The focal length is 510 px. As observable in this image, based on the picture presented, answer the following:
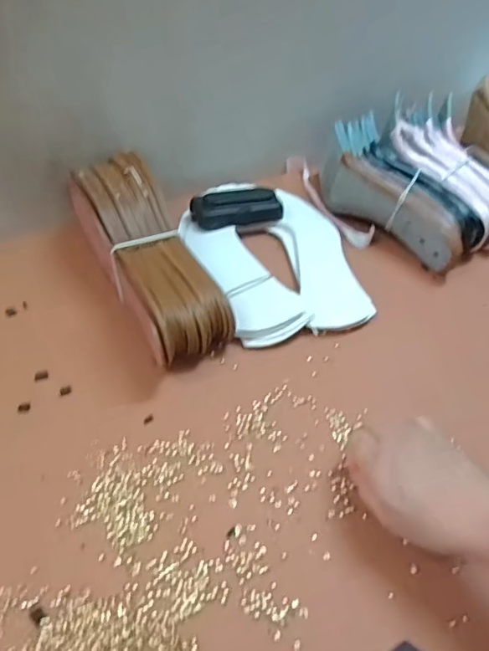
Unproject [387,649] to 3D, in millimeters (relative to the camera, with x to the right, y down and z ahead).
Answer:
(91, 206, 324)

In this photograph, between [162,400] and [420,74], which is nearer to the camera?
[162,400]

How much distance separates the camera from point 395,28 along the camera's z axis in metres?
1.22

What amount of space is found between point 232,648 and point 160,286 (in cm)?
28.0

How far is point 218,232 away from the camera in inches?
22.55

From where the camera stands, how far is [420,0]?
1184 millimetres

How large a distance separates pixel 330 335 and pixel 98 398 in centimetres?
22.7

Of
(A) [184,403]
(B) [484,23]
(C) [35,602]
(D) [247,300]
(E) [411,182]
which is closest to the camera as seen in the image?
(C) [35,602]

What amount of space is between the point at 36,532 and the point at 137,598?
0.09 m

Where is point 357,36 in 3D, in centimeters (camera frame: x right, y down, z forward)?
(27.8, -71.0, 124.9)

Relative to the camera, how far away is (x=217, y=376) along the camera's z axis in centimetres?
46.0

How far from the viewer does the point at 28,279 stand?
51.5 cm

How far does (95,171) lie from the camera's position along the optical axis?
51.4 cm

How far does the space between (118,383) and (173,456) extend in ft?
0.29

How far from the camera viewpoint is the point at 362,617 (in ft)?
1.10

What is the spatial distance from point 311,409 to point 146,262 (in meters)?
0.20

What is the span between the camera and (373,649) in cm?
32.3

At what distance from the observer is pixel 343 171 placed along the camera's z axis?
0.59 meters

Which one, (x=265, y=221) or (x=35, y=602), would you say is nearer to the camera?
(x=35, y=602)

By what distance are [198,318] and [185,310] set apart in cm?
1.3

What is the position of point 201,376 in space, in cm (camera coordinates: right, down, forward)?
(-3.9, 4.6, 45.7)

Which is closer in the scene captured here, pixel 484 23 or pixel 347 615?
pixel 347 615

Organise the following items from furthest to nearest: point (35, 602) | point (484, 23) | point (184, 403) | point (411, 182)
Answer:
point (484, 23)
point (411, 182)
point (184, 403)
point (35, 602)
